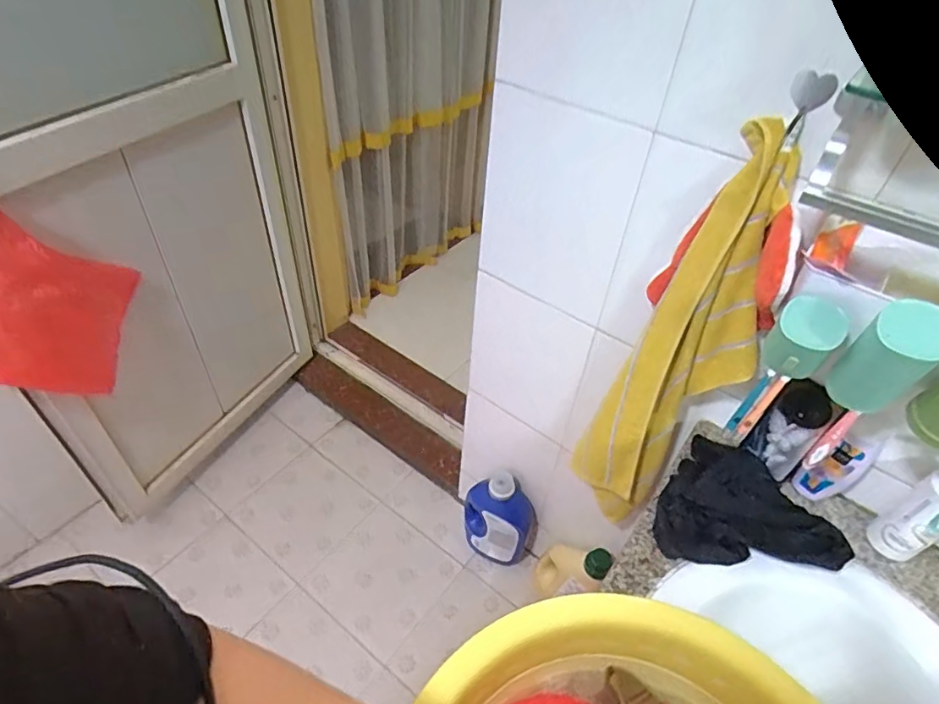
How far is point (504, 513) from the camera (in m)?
1.32
